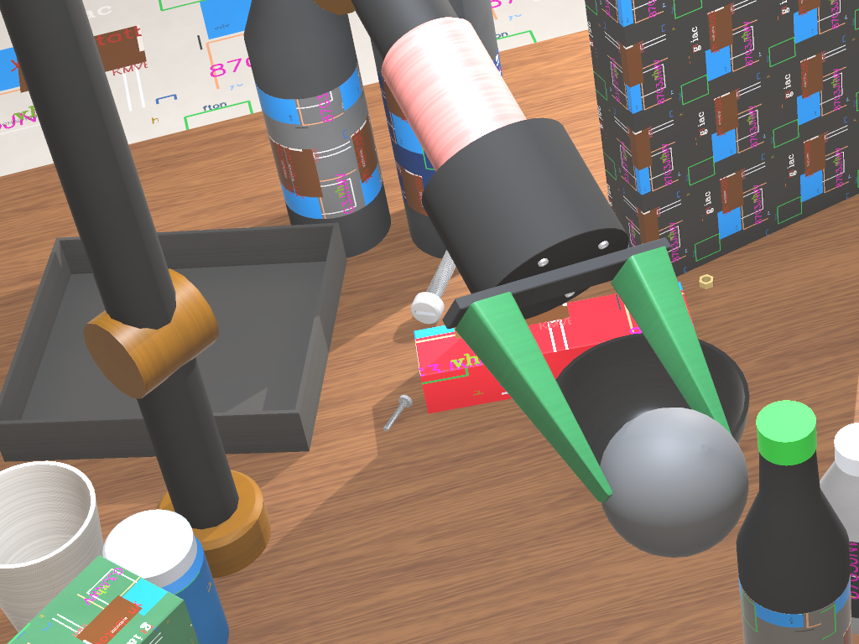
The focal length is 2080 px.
Operator: distance from camera to the spot at <797, 544>?
a. 178 cm b. 291 cm c. 477 cm d. 109 cm
Robot: d
Operator: From where this photo was taken, how far away is the cup at <41, 528>?
a. 72 cm b. 250 cm c. 465 cm d. 134 cm
Robot: d
Operator: How far does the spot at <752, 491> lie from the point of view of this shot?
a. 66 cm b. 134 cm
Robot: b
Operator: Is the ball at <674, 482> less than 200 cm from the camera?
a. Yes b. No
Robot: a
